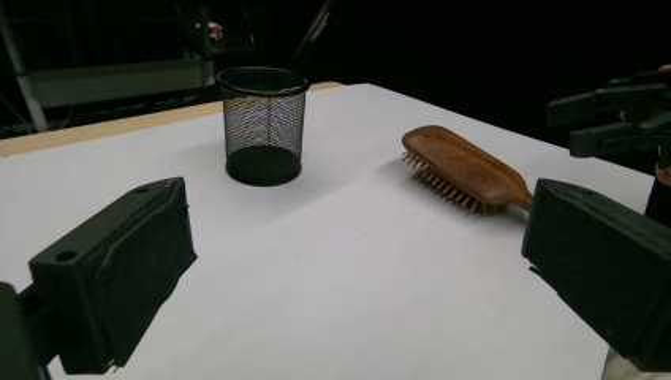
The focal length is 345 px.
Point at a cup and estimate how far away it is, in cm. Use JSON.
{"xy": [263, 126], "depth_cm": 32.0}
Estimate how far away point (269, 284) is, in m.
0.25
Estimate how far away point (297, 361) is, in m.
0.20
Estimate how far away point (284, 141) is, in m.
0.34
